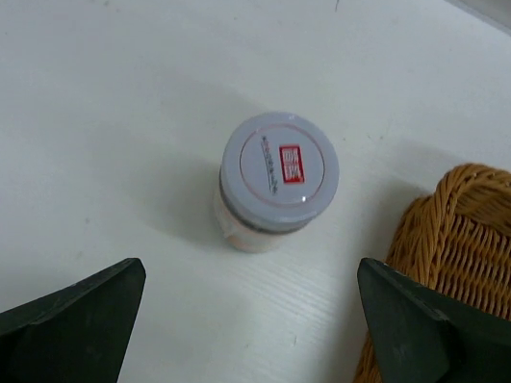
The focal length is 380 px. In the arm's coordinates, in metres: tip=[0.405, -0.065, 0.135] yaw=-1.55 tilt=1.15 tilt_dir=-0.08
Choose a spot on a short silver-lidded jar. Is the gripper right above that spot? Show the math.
Short silver-lidded jar: at (278, 177)
Spot straight below the gripper: (217, 293)
Error right in the image ≈ 0.018 m
Error up in the image ≈ 0.049 m
Image right, in the arm's axes = (cos(yaw), sin(yaw)) = (cos(-1.55), sin(-1.55)) = (0.021, -1.000)
Image up, in the arm's axes = (-sin(yaw), cos(yaw)) = (1.000, 0.021)
Move = error right × image right + error up × image up = 0.018 × (0.021, -1.000) + 0.049 × (1.000, 0.021) = (0.049, -0.017) m
New position = tip + move = (0.405, -0.065) + (0.049, -0.017) = (0.454, -0.082) m
Distance to move = √(0.049² + (-0.017)²) = 0.052 m
Lined up (within 0.02 m)? 0.052 ≥ 0.02, so no
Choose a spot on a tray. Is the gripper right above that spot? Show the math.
Tray: at (479, 240)
Spot straight below the gripper: (217, 293)
Error right in the image ≈ 0.207 m
Error up in the image ≈ 0.044 m
Image right, in the arm's axes = (cos(yaw), sin(yaw)) = (cos(-1.55), sin(-1.55)) = (0.021, -1.000)
Image up, in the arm's axes = (-sin(yaw), cos(yaw)) = (1.000, 0.021)
Move = error right × image right + error up × image up = 0.207 × (0.021, -1.000) + 0.044 × (1.000, 0.021) = (0.048, -0.206) m
New position = tip + move = (0.405, -0.065) + (0.048, -0.206) = (0.453, -0.271) m
Distance to move = √(0.048² + (-0.206)²) = 0.212 m
Lined up (within 0.02 m)? 0.212 ≥ 0.02, so no
